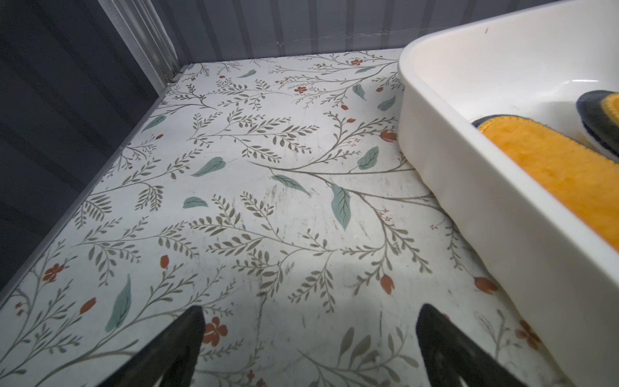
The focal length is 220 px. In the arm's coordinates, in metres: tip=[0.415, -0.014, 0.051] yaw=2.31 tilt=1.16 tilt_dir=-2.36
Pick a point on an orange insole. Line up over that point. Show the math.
Orange insole: pixel (552, 174)
Going straight down, the gripper lands at: (315, 331)
Error right in the image ≈ 0.143 m
Error up in the image ≈ 0.067 m
Image right, in the arm's axes = (cos(yaw), sin(yaw)) = (cos(2.31), sin(2.31)) = (-0.674, 0.739)
Image up, in the arm's axes = (-sin(yaw), cos(yaw)) = (-0.739, -0.674)
Move = error right × image right + error up × image up = 0.143 × (-0.674, 0.739) + 0.067 × (-0.739, -0.674) = (-0.146, 0.061) m
Goal = tip + move = (0.415, -0.014) + (-0.146, 0.061) = (0.269, 0.047) m
Distance to move = √((-0.146)² + 0.061²) = 0.158 m
Lined up before the move (within 0.02 m)? 0.158 ≥ 0.02, so no
